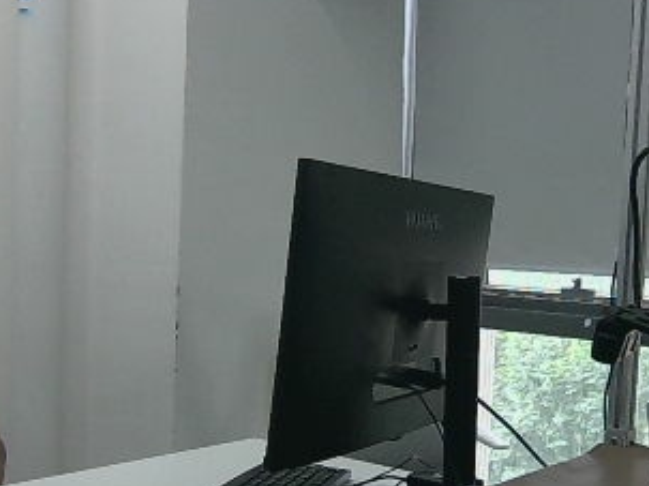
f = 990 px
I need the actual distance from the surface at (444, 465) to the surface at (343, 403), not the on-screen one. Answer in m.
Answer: roughly 0.18 m
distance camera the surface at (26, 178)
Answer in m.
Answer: roughly 2.53 m
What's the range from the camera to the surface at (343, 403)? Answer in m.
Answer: roughly 1.08 m
